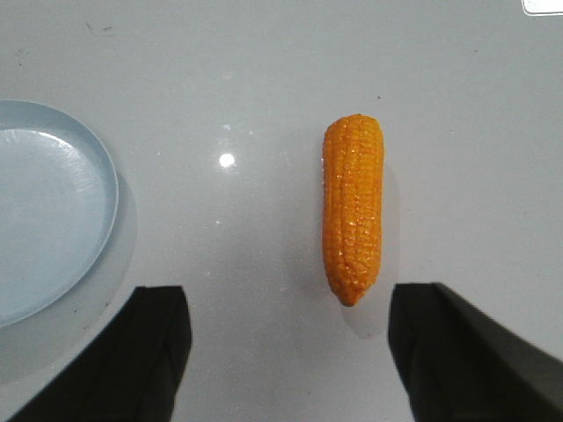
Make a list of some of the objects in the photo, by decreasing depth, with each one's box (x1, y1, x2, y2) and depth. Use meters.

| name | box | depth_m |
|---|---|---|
| light blue plate | [0, 100, 118, 326] | 0.365 |
| orange toy corn | [323, 114, 384, 306] | 0.295 |

